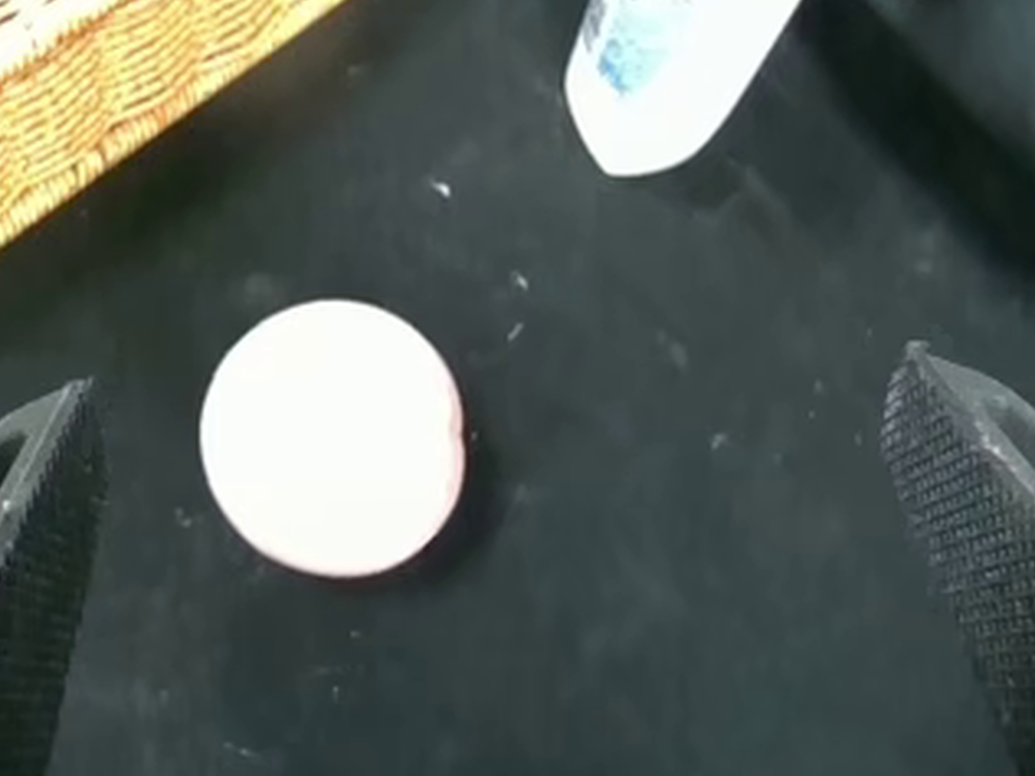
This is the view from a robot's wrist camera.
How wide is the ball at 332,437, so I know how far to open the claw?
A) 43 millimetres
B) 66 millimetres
B
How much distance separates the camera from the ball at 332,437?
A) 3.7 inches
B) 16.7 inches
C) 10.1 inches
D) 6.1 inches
C
